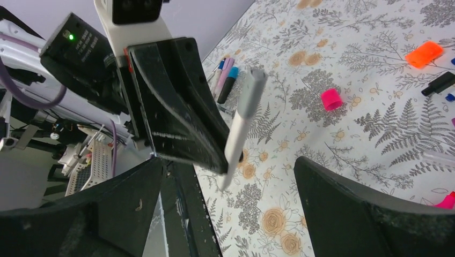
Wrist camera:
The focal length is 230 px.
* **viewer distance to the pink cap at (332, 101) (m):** 0.36
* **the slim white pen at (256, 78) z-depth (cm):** 13
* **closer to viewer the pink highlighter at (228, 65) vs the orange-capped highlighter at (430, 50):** orange-capped highlighter
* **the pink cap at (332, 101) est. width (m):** 0.03
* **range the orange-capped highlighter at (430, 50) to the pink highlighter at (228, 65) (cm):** 44
